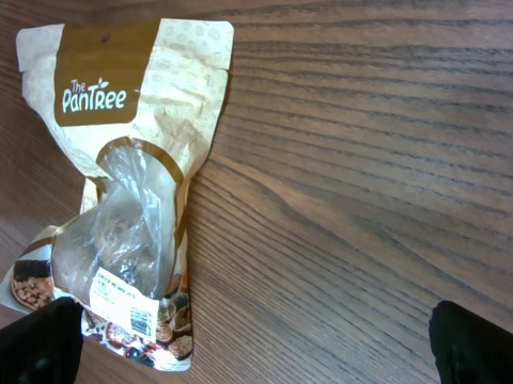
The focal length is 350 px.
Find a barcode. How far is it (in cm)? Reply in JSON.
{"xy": [141, 316], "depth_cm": 21.3}
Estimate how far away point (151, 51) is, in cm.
19.3
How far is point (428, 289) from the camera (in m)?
0.15
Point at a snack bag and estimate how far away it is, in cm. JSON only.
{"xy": [124, 81], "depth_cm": 19.1}
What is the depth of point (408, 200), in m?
0.15
